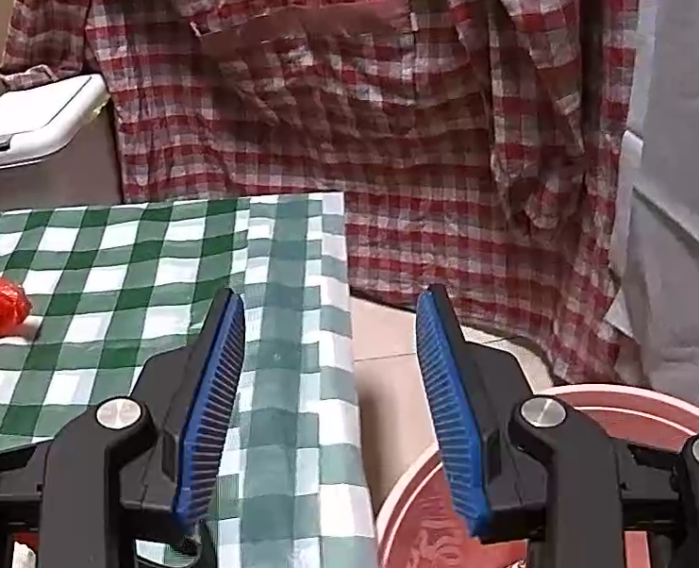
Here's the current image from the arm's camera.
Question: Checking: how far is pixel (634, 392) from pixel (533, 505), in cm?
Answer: Just about 31.3 centimeters.

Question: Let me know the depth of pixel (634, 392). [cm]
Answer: Approximately 33.9 centimeters.

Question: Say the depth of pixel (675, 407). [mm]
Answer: Looks like 325 millimeters.

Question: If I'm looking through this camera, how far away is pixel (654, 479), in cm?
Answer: Somewhere near 7.6 centimeters.

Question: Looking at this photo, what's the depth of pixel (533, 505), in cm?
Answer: Its depth is about 7.3 centimeters.

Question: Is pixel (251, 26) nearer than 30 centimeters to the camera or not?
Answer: No.

